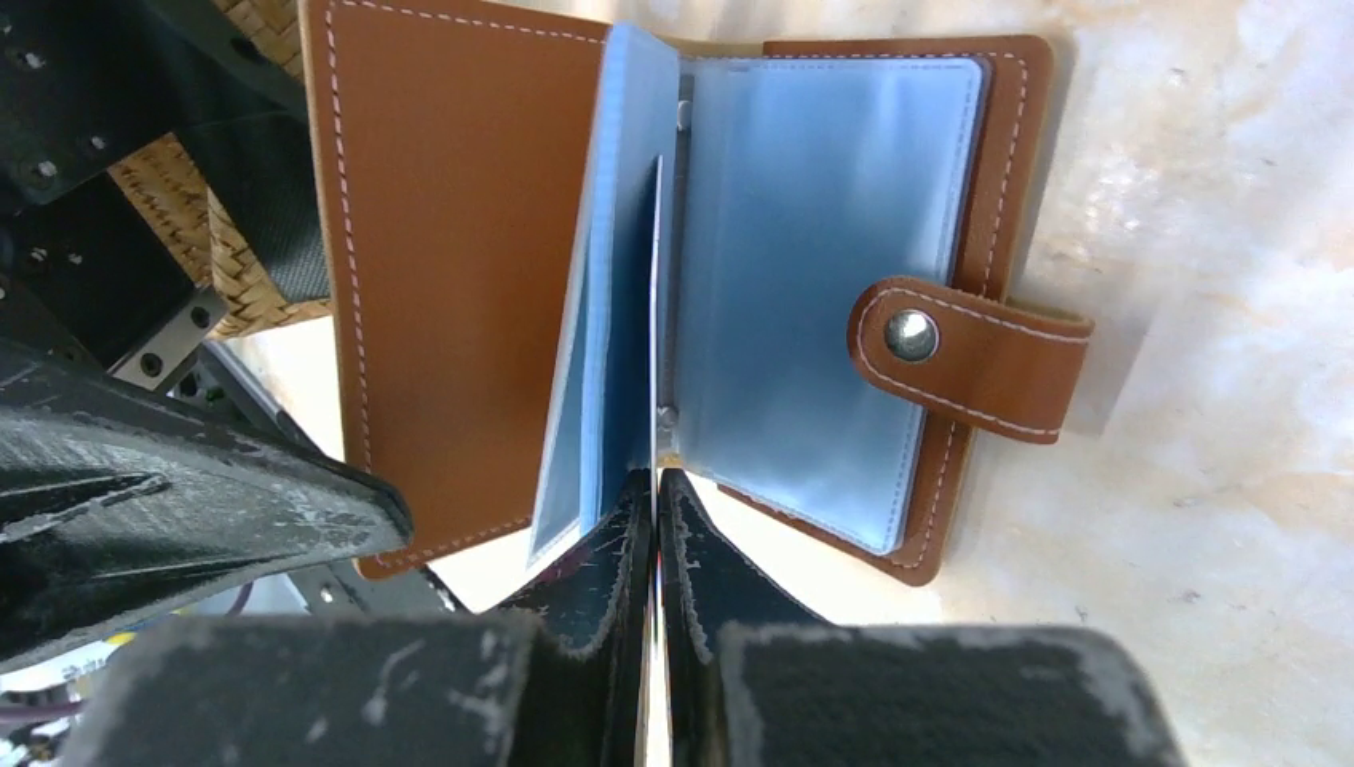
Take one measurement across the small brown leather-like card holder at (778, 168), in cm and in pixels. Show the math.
Actual size: about 11.8 cm
Edge pixels: (333, 287), (1005, 296)
Size in the image = sqrt((1005 - 333)^2 + (296 - 287)^2) = 672 px
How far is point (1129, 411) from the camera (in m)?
0.12
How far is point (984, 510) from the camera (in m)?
0.14
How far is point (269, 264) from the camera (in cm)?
19.0
